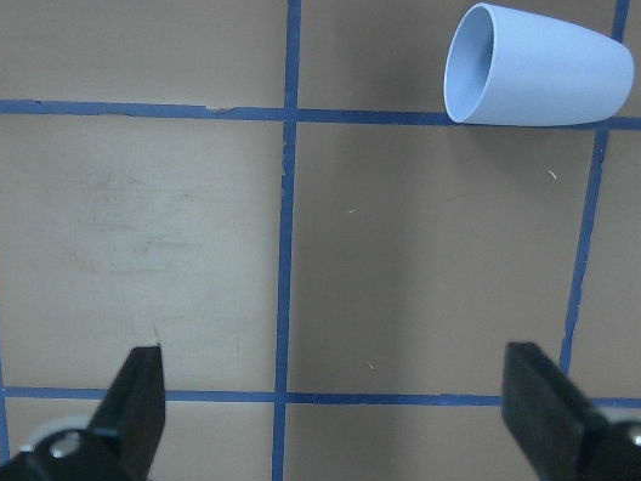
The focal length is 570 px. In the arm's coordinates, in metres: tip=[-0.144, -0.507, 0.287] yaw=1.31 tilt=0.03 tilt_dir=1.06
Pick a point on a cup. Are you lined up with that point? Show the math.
Cup: pixel (528, 69)
Where the gripper would land: (303, 191)
Offset right in the picture ≈ 0.136 m
Offset up in the picture ≈ 0.086 m
Picture right, in the arm's axes = (cos(yaw), sin(yaw)) = (cos(1.31), sin(1.31)) = (0.258, 0.966)
Picture up, in the arm's axes = (-sin(yaw), cos(yaw)) = (-0.966, 0.258)
Move = offset right × picture right + offset up × picture up = 0.136 × (0.258, 0.966) + 0.086 × (-0.966, 0.258) = (-0.048, 0.154) m
Target = tip + move = (-0.144, -0.507) + (-0.048, 0.154) = (-0.192, -0.353) m
Distance to move = √((-0.048)² + 0.154²) = 0.161 m
Lined up (within 0.02 m)? 0.161 ≥ 0.02, so no
